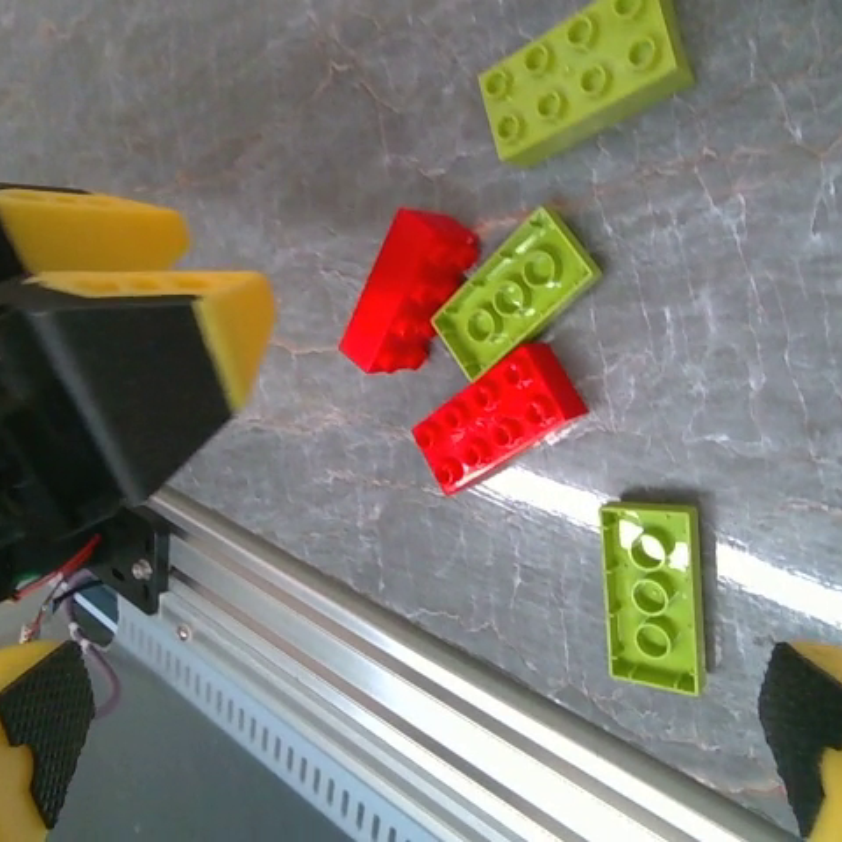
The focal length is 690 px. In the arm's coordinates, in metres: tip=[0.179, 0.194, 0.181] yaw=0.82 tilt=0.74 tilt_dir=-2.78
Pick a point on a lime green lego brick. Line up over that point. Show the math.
Lime green lego brick: at (649, 542)
Where the gripper would land: (748, 464)
Offset right in the picture ≈ -0.028 m
Offset up in the picture ≈ -0.030 m
Picture right, in the arm's axes = (cos(yaw), sin(yaw)) = (cos(0.82), sin(0.82)) = (0.682, 0.731)
Picture up, in the arm's axes = (-sin(yaw), cos(yaw)) = (-0.731, 0.682)
Move = offset right × picture right + offset up × picture up = -0.028 × (0.682, 0.731) + (-0.030) × (-0.731, 0.682) = (0.003, -0.041) m
Target = tip + move = (0.179, 0.194) + (0.003, -0.041) = (0.182, 0.153) m
Length of the move = √(0.003² + (-0.041)²) = 0.041 m
Lined up to begin with (within 0.02 m)? 0.041 ≥ 0.02, so no
